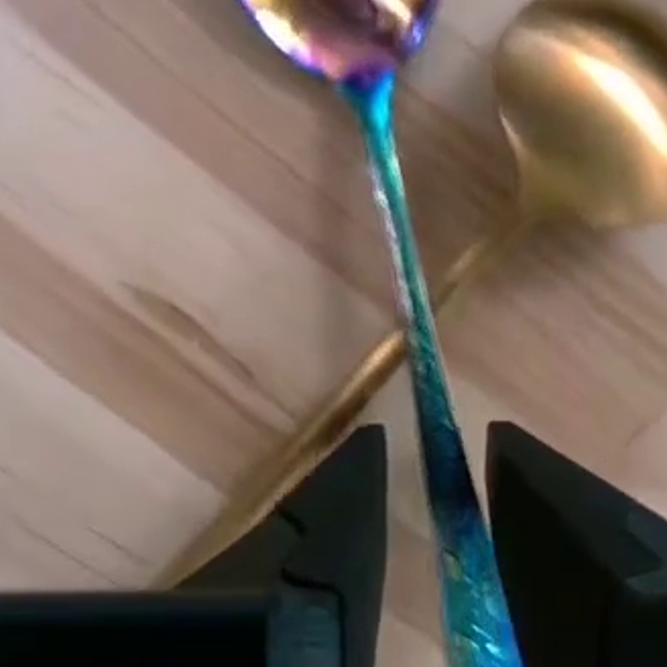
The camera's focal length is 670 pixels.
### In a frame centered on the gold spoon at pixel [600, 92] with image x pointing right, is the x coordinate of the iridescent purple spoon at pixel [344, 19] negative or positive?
negative

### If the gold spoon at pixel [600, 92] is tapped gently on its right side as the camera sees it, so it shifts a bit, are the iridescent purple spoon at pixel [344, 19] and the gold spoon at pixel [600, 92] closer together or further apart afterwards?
closer together

